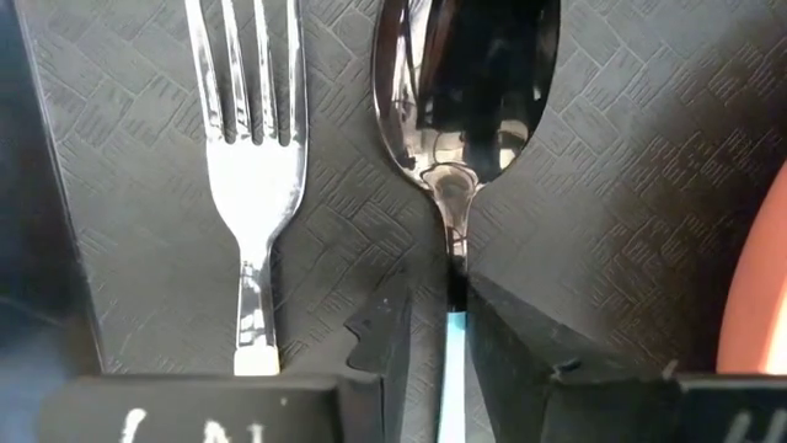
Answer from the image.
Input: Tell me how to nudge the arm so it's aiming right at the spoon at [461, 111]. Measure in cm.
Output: 0.5 right / 4.9 up
